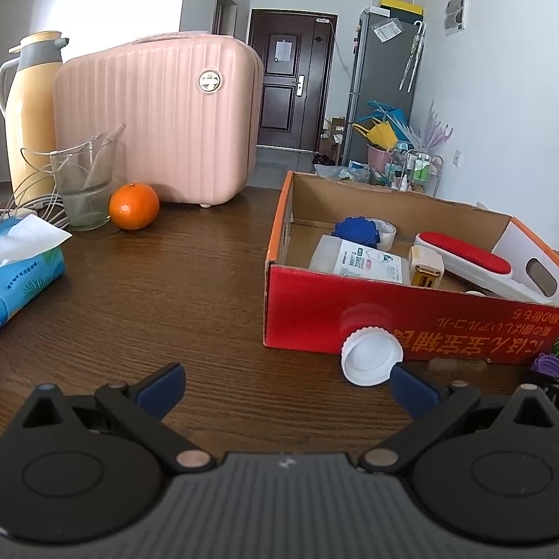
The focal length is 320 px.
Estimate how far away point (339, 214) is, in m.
0.408
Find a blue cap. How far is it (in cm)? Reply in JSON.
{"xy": [356, 229], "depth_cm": 34.9}
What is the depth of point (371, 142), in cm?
251.5
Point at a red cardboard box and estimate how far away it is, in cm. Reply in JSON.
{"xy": [313, 311], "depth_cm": 20.9}
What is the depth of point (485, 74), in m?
1.177
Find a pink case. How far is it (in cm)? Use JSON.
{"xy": [187, 93], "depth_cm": 32.9}
